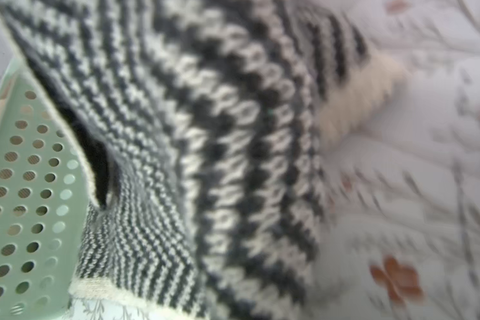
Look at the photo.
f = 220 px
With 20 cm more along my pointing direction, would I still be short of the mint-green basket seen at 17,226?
No
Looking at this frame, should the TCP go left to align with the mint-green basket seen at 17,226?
Yes
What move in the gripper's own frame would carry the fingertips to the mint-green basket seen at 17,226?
Left: 21.4 cm, down: 6.7 cm and forward: 7.4 cm
